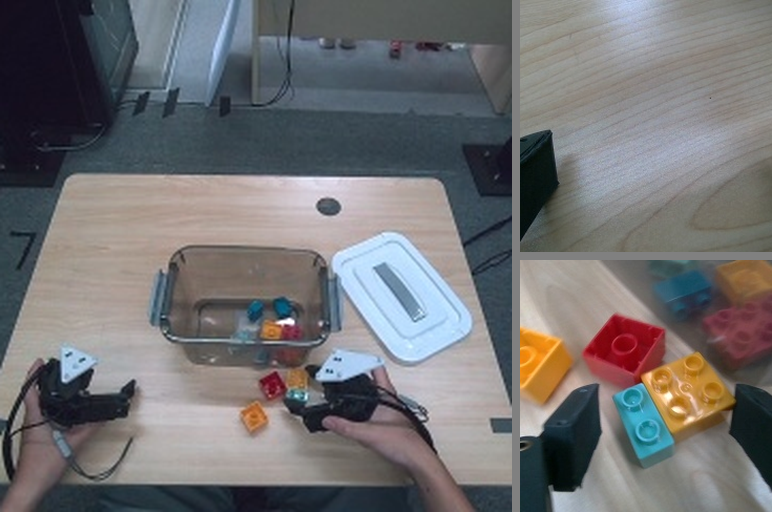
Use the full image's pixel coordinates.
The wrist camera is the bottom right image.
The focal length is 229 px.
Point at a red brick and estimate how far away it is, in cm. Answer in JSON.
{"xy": [626, 355], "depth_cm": 11.2}
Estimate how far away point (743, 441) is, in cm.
8.3
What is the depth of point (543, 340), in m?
0.120
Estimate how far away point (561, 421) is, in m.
0.066
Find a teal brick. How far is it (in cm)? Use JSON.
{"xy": [643, 427], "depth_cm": 9.3}
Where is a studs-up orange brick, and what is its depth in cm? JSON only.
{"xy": [687, 390], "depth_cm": 10.0}
